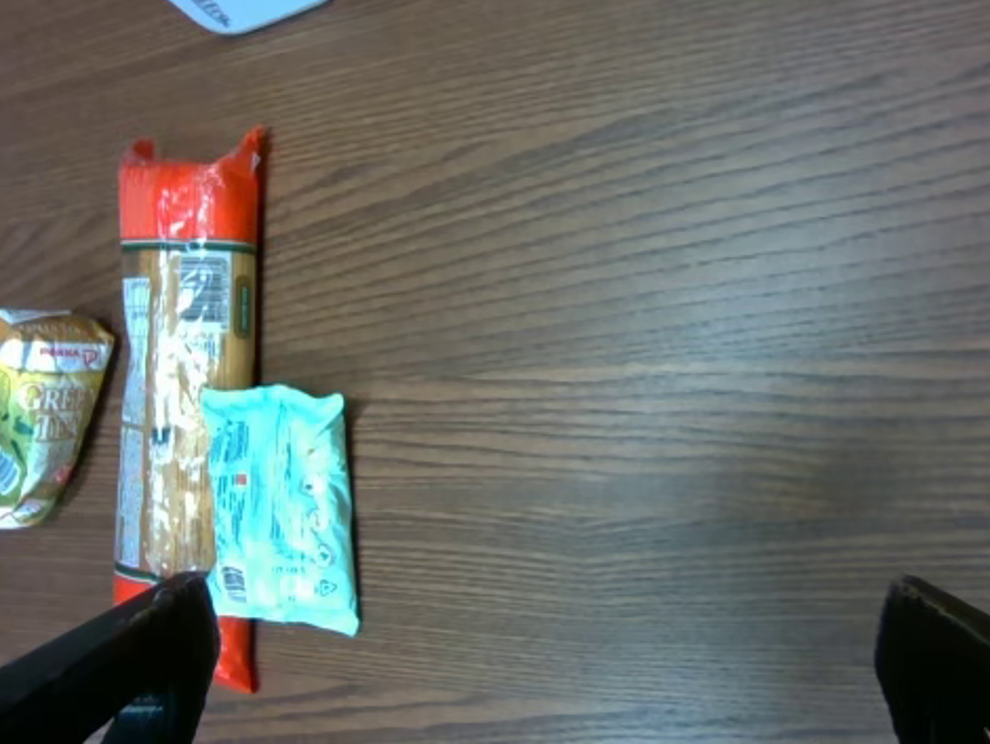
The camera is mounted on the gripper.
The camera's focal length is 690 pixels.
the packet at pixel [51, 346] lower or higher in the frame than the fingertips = Higher.
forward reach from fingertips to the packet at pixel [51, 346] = 28.5 centimetres.
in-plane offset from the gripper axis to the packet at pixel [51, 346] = 28.6 centimetres left, 8.3 centimetres down.
